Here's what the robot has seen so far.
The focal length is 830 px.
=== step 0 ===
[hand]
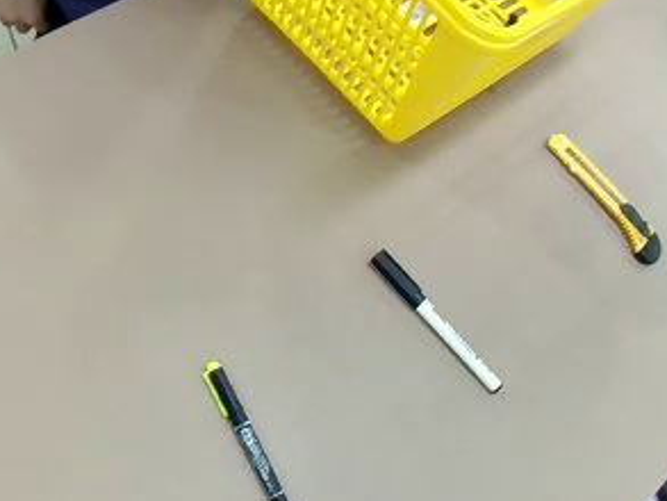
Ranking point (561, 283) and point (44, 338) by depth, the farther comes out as point (561, 283).
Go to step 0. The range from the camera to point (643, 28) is 884 millimeters.
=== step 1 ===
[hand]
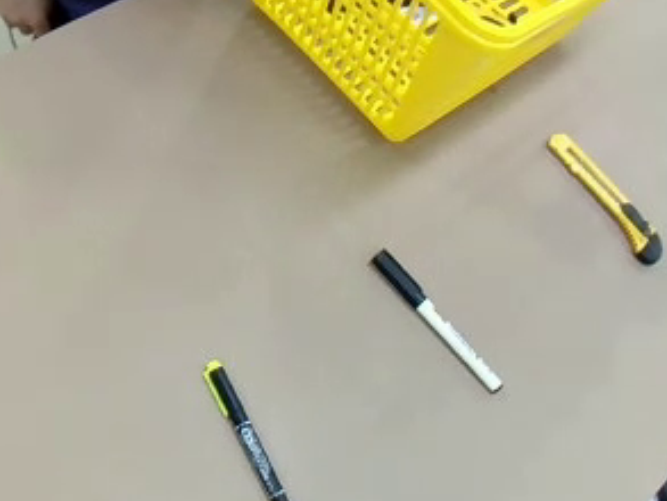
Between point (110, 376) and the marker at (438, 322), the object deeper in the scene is the marker at (438, 322).
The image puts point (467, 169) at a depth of 699 millimeters.
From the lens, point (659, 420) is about 654 millimeters away.
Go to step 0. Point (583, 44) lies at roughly 830 millimeters from the camera.
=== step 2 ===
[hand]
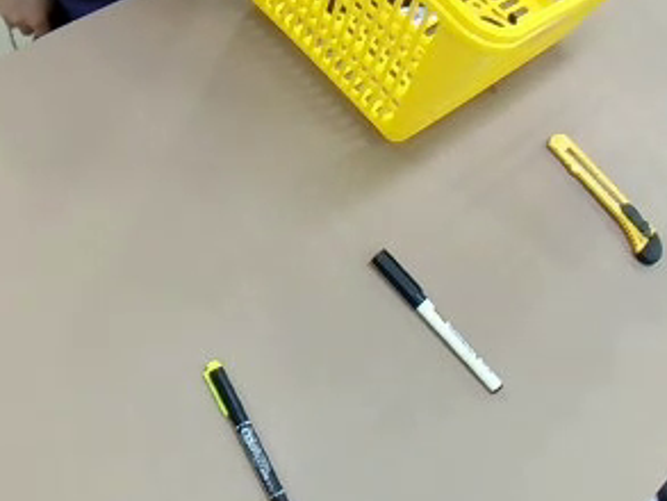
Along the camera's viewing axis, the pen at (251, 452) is 530 millimeters out.
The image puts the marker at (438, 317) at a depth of 619 millimeters.
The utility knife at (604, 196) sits 727 millimeters from the camera.
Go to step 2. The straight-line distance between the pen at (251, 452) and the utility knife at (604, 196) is 404 millimeters.
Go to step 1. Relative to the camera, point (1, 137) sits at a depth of 581 millimeters.
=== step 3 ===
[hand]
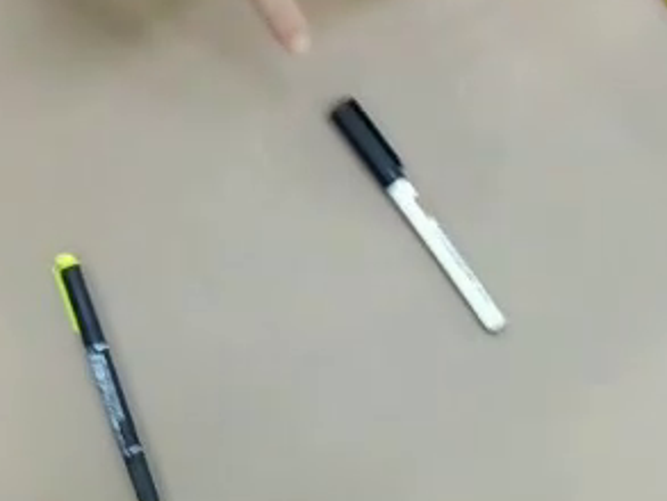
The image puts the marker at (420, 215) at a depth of 415 millimeters.
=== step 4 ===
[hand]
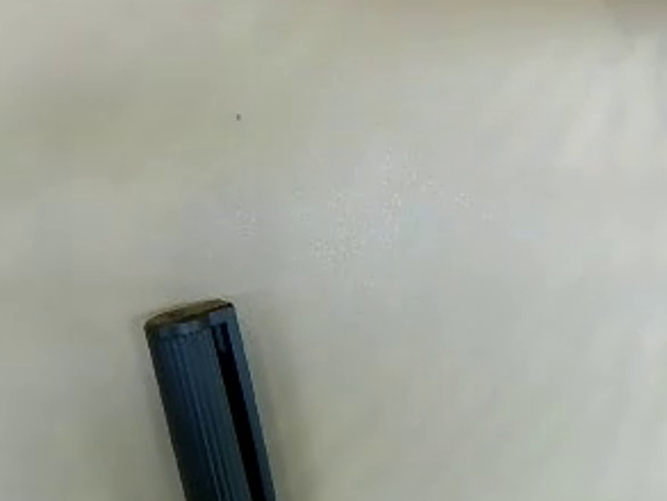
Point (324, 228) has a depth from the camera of 146 millimeters.
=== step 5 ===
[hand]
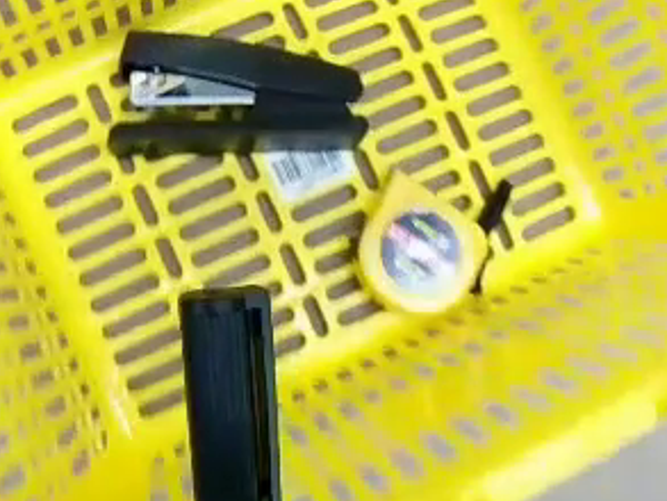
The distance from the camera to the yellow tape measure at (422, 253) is 392 millimeters.
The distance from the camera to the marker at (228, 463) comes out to 130 millimeters.
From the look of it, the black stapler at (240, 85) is 377 millimeters from the camera.
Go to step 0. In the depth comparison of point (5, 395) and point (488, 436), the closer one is point (5, 395).
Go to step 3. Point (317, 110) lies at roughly 423 millimeters from the camera.
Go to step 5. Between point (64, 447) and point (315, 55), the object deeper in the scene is point (315, 55).
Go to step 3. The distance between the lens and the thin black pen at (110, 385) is 378 millimeters.
